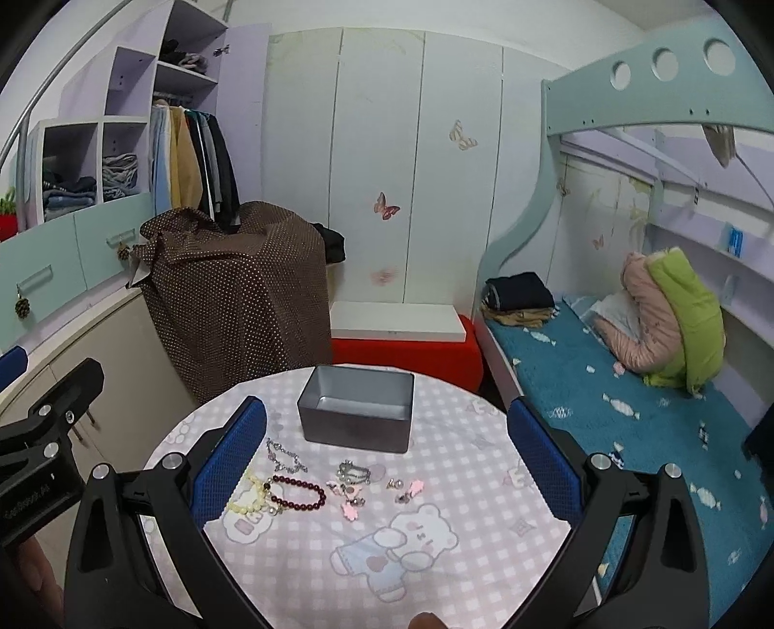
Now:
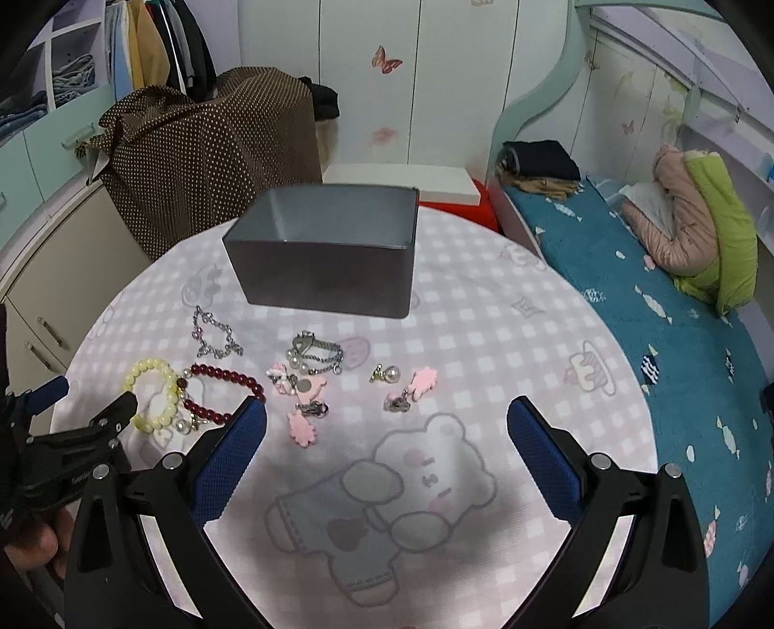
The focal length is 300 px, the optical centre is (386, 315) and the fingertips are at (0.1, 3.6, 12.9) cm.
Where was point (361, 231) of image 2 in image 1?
[377, 400]
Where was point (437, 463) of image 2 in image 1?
[424, 528]
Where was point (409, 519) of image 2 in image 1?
[411, 555]
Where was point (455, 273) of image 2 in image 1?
[437, 423]
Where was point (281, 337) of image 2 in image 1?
[331, 463]
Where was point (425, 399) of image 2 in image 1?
[417, 496]
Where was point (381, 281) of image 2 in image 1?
[392, 435]
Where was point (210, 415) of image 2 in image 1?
[291, 505]
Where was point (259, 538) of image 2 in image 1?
[326, 568]
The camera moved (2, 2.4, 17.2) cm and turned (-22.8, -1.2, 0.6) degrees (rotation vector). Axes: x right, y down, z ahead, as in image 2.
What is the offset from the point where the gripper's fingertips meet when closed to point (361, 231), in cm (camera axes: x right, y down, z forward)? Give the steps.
In image 1: (377, 400)
Lens distortion: too large to triangulate
Depth ≈ 28.0 cm
Right of the camera ≈ -2.4 cm
Down from the camera ≈ -8.1 cm
From the fingertips = (right, down, depth) − fingertips = (-2.4, -8.1, 28.0) − (0.1, 3.6, 12.9) = (-2.5, -11.7, 15.1) cm
Between the fingers? no
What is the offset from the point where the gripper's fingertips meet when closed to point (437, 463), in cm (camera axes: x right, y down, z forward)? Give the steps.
In image 1: (424, 528)
Lens distortion: too large to triangulate
Depth ≈ 16.0 cm
Right of the camera ≈ 3.0 cm
Down from the camera ≈ 8.8 cm
From the fingertips = (right, down, depth) − fingertips = (3.0, 8.8, 16.0) − (0.1, 3.6, 12.9) = (2.9, 5.2, 3.1) cm
Between the fingers? no
